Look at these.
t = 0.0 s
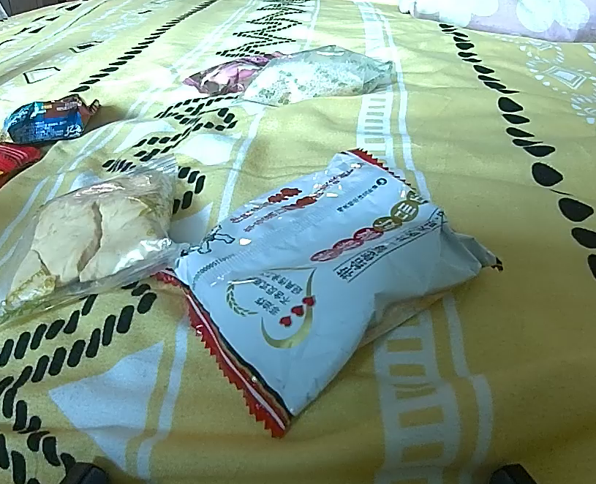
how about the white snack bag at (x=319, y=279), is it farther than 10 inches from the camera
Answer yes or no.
no

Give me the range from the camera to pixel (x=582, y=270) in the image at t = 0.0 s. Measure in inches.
about 6.3 inches

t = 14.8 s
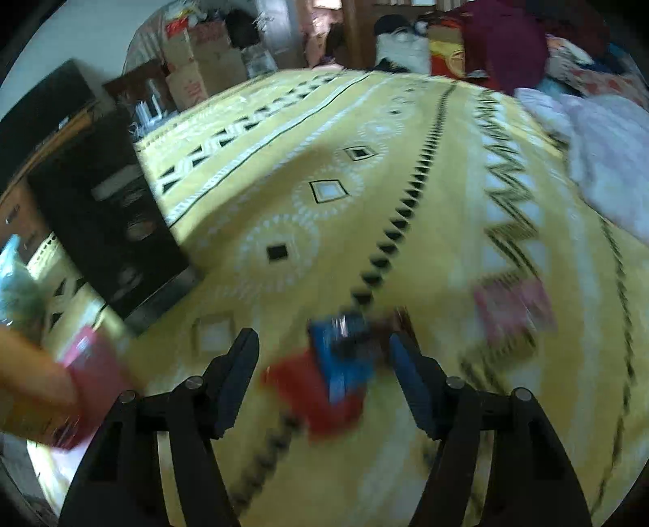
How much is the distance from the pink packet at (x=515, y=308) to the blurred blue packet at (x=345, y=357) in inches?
about 6.3 inches

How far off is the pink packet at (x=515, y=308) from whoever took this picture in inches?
about 6.8 inches

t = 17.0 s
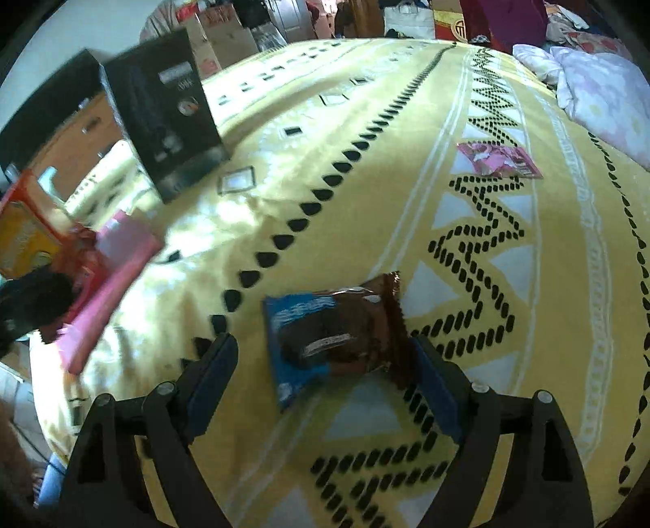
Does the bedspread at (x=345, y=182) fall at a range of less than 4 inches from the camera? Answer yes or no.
no

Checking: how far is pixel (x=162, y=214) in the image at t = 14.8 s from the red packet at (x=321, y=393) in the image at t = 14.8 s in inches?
about 7.6 inches

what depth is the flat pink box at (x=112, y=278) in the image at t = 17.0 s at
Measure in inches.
about 7.3 inches

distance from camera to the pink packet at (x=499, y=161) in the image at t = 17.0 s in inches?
about 7.1 inches

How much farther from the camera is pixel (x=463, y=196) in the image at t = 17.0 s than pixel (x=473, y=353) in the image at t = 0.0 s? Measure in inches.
1.5 inches

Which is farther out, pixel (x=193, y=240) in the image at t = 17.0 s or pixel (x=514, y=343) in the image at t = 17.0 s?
pixel (x=193, y=240) in the image at t = 17.0 s

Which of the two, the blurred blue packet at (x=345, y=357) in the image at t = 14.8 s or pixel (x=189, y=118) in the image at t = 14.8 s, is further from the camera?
pixel (x=189, y=118) in the image at t = 14.8 s

